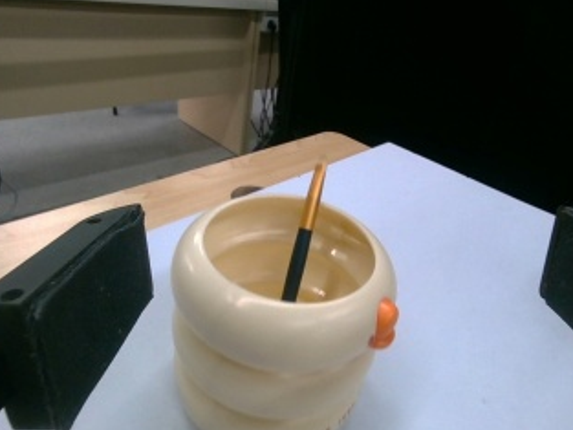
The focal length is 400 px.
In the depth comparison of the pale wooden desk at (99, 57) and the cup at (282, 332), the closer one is the cup.
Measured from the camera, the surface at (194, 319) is 0.160 metres away.
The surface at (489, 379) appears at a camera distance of 0.253 metres.
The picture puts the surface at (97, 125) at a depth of 2.106 metres.
